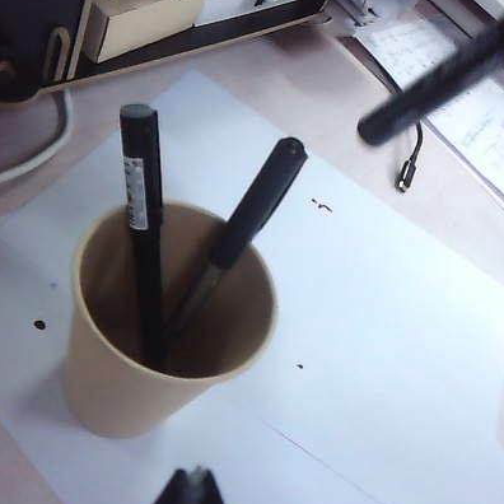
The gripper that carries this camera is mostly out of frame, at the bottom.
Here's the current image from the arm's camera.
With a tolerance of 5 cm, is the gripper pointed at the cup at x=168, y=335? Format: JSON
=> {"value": false}
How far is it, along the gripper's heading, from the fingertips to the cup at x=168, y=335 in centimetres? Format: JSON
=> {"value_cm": 13.5}
